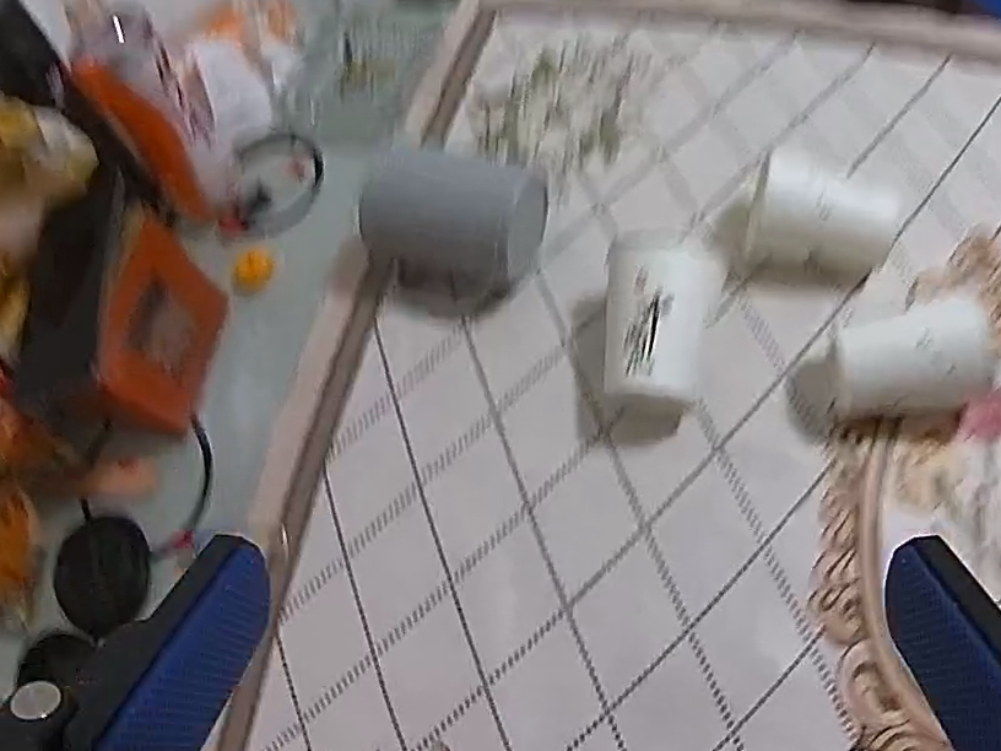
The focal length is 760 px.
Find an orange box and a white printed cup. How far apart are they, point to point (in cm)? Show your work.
Orange box: at (155, 334), depth ~ 44.2 cm
White printed cup: at (656, 324), depth ~ 41.1 cm
Difference across the image ~ 32.0 cm
Depth difference = 44.2 - 41.1 = 3.1 cm
Total distance = sqrt(difference across the image**2 + depth difference**2) = sqrt(32.0**2 + 3.1**2) = 32.1 cm
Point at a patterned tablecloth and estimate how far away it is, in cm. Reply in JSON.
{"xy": [567, 593], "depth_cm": 40.1}
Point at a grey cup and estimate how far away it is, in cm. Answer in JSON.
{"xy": [453, 223], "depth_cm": 44.9}
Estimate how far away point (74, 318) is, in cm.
37.9
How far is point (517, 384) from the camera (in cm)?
46.8
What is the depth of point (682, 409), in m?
0.45
